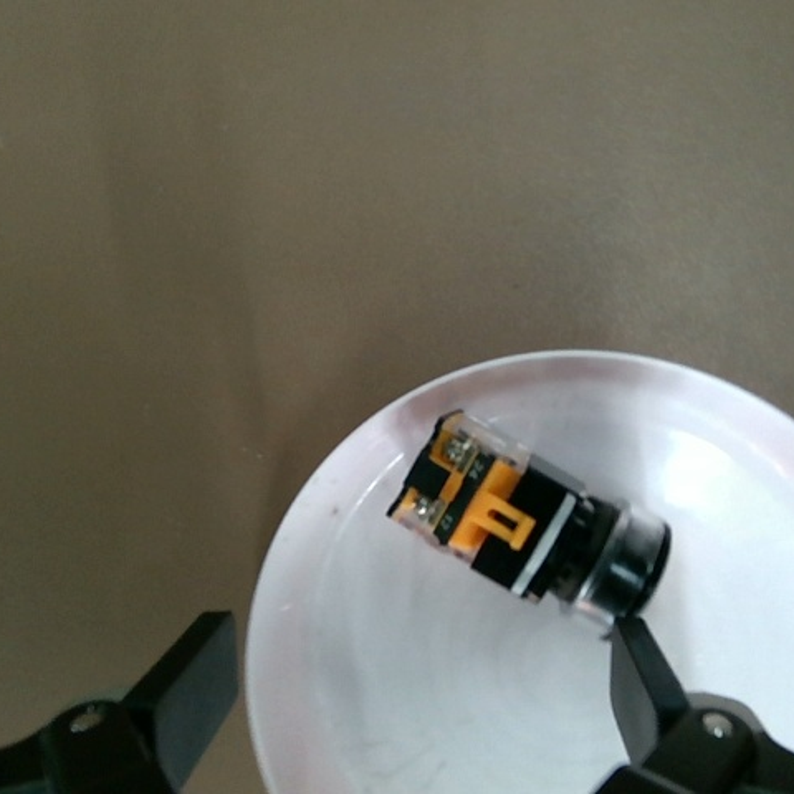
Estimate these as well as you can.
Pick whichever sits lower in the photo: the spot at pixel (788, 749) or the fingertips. The spot at pixel (788, 749).
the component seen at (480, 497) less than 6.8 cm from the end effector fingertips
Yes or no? Yes.
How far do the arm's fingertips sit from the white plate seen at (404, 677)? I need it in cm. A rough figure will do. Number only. 4
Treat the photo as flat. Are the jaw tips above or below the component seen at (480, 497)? Below.
